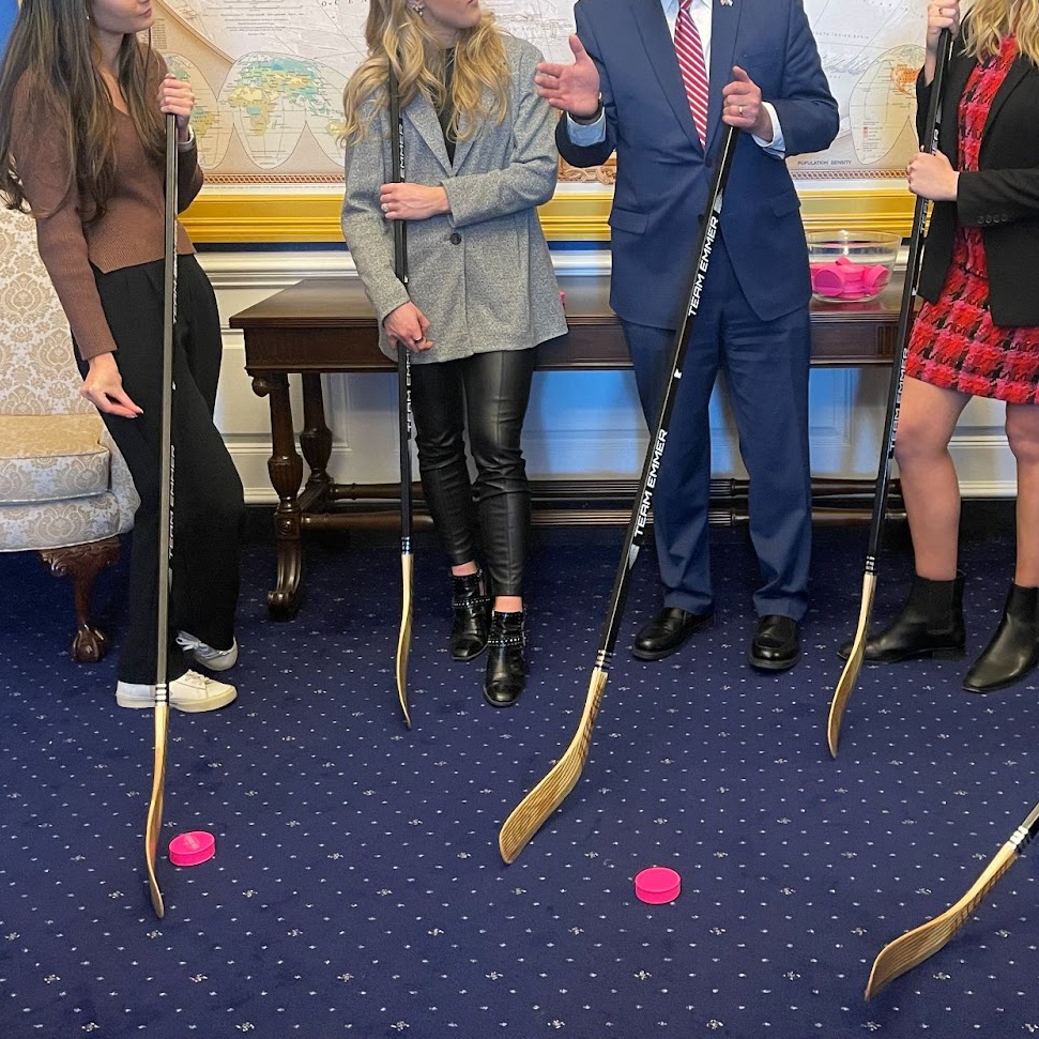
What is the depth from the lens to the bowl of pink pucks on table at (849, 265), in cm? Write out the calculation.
Edge pixels: (808, 254), (900, 254)
Real span parallel to the image plane ≈ 23.2 cm
Span in the image = 900 − 808 = 92 px
Focal length ≈ 1450 px
Distance from the camera = focal length × real span ÷ span in the image = 1450 × 23.2 ÷ 92 = 365.7 cm
